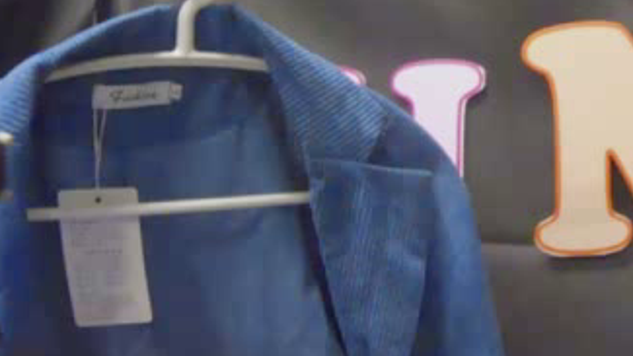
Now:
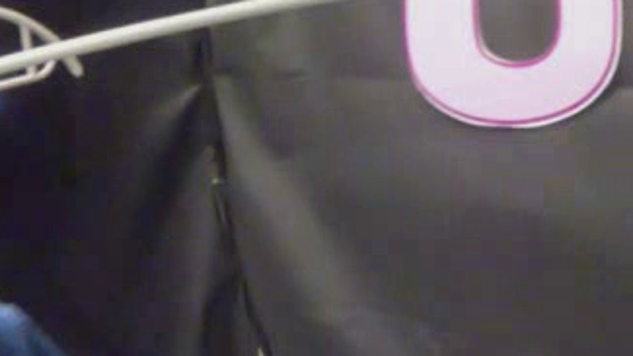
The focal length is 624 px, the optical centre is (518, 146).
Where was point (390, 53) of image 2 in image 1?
hidden
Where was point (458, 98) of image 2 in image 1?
hidden
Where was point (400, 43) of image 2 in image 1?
hidden
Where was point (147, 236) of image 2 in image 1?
hidden
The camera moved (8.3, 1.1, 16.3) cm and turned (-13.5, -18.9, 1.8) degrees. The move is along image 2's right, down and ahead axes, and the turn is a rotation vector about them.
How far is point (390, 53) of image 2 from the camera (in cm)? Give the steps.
Same point in image 1: hidden, so can't triangulate
Estimated depth ~ 70.9 cm
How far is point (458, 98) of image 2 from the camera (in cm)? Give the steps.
Same point in image 1: hidden, so can't triangulate
Estimated depth ~ 67.7 cm
